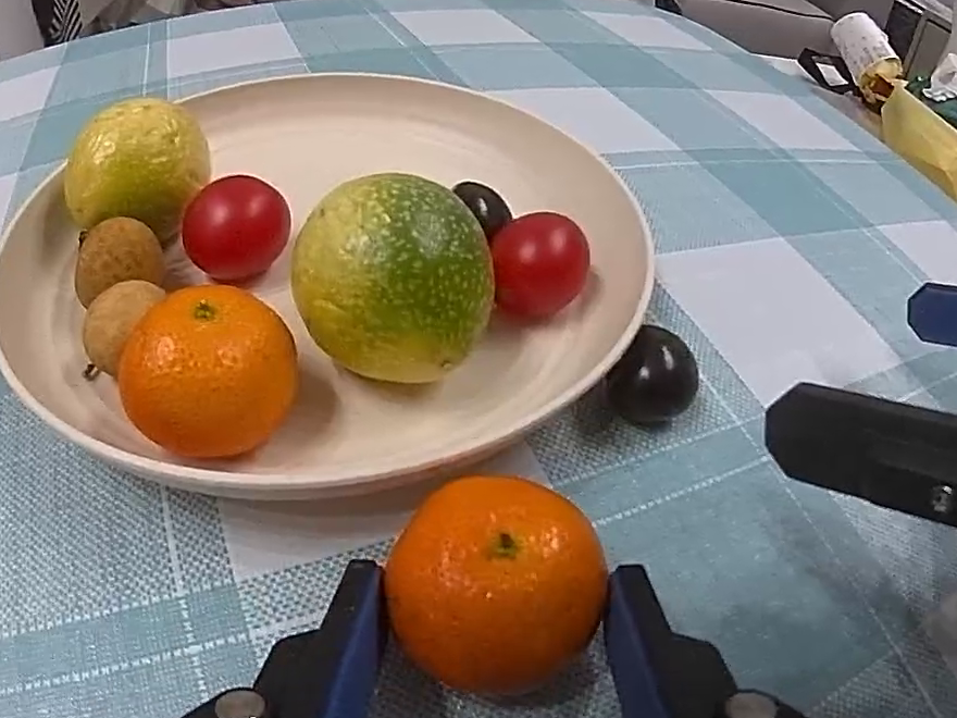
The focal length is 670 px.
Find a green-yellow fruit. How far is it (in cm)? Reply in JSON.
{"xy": [389, 262], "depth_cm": 13.7}
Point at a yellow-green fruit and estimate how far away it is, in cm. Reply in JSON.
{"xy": [141, 159], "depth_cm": 16.4}
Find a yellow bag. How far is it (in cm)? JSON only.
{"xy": [915, 130], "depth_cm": 52.1}
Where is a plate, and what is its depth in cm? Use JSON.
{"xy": [305, 134], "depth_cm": 24.3}
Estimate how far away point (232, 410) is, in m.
0.130
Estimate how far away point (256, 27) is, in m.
0.357
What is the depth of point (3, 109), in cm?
27.3
